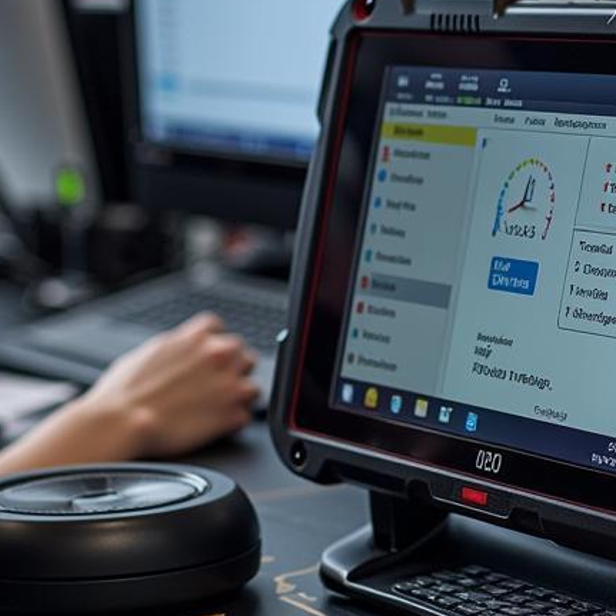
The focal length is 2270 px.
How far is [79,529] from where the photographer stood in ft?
3.74

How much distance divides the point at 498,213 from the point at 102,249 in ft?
3.99

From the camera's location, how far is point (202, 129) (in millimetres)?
1980

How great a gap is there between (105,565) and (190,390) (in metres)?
0.41

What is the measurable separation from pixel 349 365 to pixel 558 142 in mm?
184

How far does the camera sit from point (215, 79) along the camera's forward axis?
6.40 ft

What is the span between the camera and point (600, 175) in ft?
3.49

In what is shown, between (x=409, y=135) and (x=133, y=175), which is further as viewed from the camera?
(x=133, y=175)

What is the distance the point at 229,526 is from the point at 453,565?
12 cm

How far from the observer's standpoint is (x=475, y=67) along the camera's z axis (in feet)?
3.78

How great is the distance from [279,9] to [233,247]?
1.93 feet

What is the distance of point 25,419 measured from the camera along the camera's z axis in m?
1.71

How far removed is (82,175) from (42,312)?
0.69ft

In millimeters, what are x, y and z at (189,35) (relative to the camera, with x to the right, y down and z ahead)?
(-103, -238, 1971)

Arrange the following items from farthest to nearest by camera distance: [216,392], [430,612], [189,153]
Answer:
[189,153] → [216,392] → [430,612]

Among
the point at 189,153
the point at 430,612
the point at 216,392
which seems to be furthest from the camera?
the point at 189,153

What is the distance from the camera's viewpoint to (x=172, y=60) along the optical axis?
2003 millimetres

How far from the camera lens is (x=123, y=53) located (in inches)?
82.7

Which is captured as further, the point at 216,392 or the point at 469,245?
the point at 216,392

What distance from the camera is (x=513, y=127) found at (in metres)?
1.12

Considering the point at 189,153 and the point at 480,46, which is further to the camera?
the point at 189,153

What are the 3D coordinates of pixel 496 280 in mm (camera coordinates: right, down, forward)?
(93, -13, 1120)

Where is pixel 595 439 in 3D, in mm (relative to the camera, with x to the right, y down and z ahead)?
(132, 61, 1047)
